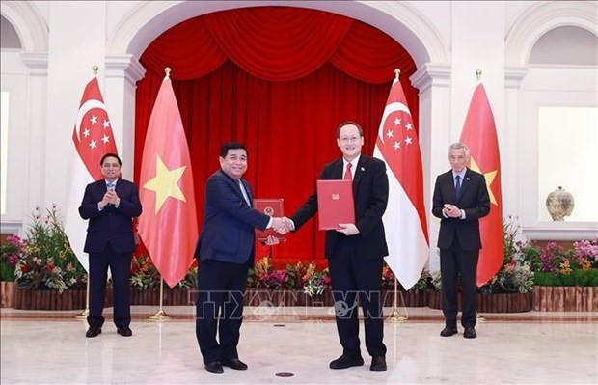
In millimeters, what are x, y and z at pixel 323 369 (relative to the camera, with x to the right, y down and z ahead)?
(146, 1048, 4246)

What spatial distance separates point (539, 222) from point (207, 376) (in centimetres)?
531

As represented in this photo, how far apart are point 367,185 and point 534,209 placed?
453 centimetres

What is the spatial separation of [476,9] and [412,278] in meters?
3.13

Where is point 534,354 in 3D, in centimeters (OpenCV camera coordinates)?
(157, 108, 477)

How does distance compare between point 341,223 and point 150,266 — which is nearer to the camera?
point 341,223

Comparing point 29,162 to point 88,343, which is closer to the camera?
point 88,343

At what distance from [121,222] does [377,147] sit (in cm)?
249

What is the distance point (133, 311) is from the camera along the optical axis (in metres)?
6.79

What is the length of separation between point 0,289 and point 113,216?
2.00 metres

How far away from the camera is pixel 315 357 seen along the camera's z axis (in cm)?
461

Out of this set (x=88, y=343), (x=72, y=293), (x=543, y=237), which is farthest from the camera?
(x=543, y=237)

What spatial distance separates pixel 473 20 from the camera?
764cm

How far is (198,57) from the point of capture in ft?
28.0

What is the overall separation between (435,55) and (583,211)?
2806 millimetres

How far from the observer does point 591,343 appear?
17.2 ft

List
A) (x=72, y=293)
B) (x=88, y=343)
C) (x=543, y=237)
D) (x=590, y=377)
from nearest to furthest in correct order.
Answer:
(x=590, y=377) < (x=88, y=343) < (x=72, y=293) < (x=543, y=237)

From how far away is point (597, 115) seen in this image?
28.1 ft

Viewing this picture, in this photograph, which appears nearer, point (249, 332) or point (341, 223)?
point (341, 223)

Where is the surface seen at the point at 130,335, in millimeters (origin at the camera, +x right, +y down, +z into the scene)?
(-1257, 1066, 5340)

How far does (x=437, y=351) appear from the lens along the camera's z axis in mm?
4855

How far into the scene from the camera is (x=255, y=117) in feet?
30.5

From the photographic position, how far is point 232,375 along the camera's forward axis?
4023 mm
